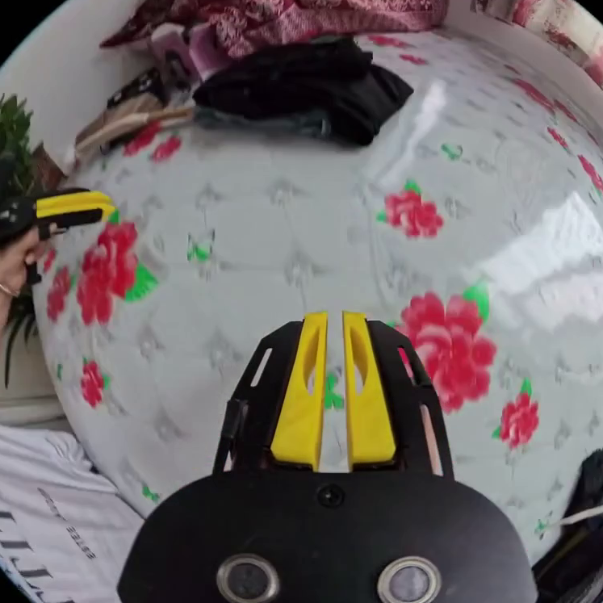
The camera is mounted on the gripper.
[request] Tell me which of pixel column 153, row 177 and pixel column 448, row 370 is more distant from the lens.
A) pixel column 153, row 177
B) pixel column 448, row 370
[reply] A) pixel column 153, row 177
[request] Tell me which of pixel column 204, row 218 and pixel column 319, row 261 is more distant from the lens.
A) pixel column 319, row 261
B) pixel column 204, row 218
[reply] B) pixel column 204, row 218
[request] Checking: how far is pixel column 332, row 290 from my camera right now?
A) 48cm
B) 26cm
[reply] B) 26cm
[request] If I'm looking through this camera, how far away is pixel column 178, row 382?
A) 13cm
B) 9cm
C) 26cm
D) 19cm
[reply] C) 26cm
[request] does pixel column 390, row 170 exceed 20cm in distance from the camera
A) Yes
B) No
[reply] A) Yes
[request] Pixel column 390, row 170 from pixel column 448, row 370, distance?
A) 28cm
B) 14cm
C) 20cm
[reply] A) 28cm
[request] What distance is there between pixel column 204, row 218 and pixel column 319, row 261?
A) 37cm
B) 18cm
[reply] B) 18cm
